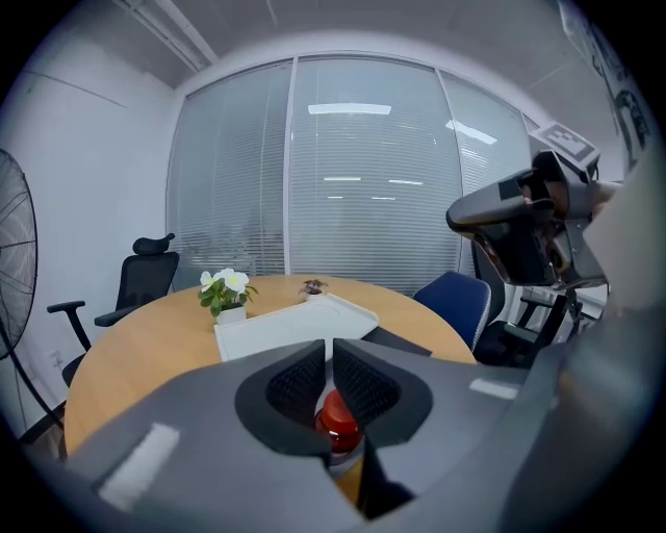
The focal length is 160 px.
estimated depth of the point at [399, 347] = 0.24 metres
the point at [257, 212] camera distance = 0.88 metres
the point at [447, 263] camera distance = 0.87 metres
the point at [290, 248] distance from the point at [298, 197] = 0.30 metres
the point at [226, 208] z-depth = 0.88 metres
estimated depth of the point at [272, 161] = 0.82 metres
